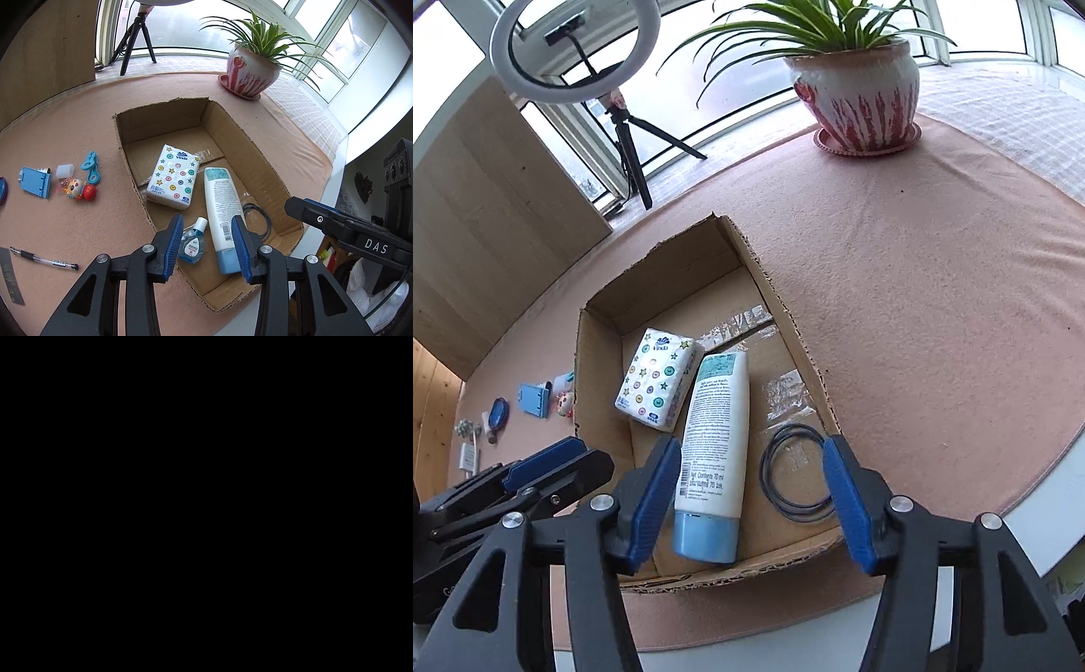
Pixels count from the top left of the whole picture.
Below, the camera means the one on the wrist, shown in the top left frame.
point-to-point distance the cardboard box located at 268,165–the eye-drop bottle located at 192,243 (inches): 6.0
depth at the eye-drop bottle located at 192,243 (inches): 6.7
camera depth of pixel 222,186 (inches): 8.3
the cardboard box located at 268,165 compared to pixel 299,273, nearer: pixel 299,273
depth to pixel 101,191 (inches): 7.1
